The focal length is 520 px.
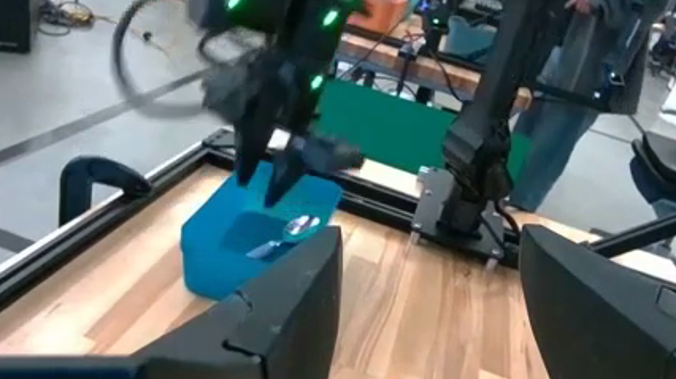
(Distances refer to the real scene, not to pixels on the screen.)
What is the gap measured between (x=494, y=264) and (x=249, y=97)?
0.406 metres

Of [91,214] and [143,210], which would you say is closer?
[91,214]

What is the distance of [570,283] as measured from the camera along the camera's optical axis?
80 mm

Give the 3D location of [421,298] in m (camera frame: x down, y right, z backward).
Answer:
(0.124, 0.096, -0.586)

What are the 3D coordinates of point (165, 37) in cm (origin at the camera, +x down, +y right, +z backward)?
(-116.6, -130.5, -399.6)

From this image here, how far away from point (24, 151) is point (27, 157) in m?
0.065

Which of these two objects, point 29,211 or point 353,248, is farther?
point 29,211

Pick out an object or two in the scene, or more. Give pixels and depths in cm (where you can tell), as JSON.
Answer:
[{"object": "person", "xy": [600, 15]}, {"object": "blue bin", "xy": [221, 252], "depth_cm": 46.7}]

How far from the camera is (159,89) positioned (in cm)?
320.9

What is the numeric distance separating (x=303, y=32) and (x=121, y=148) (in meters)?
2.315

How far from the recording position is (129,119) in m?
2.799

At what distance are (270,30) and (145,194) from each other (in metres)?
0.284

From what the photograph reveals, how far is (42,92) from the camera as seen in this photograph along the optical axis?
112.74 inches

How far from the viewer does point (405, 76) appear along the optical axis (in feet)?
5.563

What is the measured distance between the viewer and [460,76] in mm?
1630

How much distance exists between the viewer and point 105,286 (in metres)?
0.505

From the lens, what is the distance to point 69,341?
0.444 meters
